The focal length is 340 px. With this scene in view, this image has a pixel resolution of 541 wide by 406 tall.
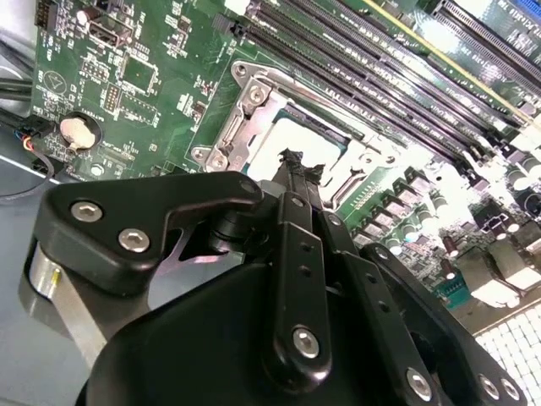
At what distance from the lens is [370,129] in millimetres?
176

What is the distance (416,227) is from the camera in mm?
214

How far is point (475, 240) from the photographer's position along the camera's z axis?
0.711ft

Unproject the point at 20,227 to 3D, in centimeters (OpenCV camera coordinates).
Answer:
(-13.6, 1.5, 18.2)

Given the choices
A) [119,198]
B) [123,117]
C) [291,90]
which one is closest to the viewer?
[119,198]

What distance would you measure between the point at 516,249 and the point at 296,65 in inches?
6.74

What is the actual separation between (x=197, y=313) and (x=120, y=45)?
0.15 m

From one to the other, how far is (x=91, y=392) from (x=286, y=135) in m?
0.15

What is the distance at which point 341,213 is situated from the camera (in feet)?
0.70

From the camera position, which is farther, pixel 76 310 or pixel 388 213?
pixel 388 213

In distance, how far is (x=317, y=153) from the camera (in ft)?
0.59

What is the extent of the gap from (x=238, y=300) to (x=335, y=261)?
0.04 m

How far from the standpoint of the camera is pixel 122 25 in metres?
0.16

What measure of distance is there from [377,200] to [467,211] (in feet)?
0.18

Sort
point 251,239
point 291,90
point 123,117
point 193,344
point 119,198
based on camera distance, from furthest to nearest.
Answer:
point 123,117 > point 291,90 > point 251,239 > point 119,198 > point 193,344

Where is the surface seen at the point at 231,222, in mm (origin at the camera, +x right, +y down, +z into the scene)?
(-12, 7, 107)

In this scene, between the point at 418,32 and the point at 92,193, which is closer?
the point at 92,193

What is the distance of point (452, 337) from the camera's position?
8.9cm

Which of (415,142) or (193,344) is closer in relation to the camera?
(193,344)

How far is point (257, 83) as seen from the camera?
0.16 metres

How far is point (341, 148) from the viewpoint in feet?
0.59

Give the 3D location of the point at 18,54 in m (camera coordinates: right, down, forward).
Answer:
(-0.144, -0.084, 0.190)

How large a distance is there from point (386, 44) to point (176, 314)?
14.4 centimetres
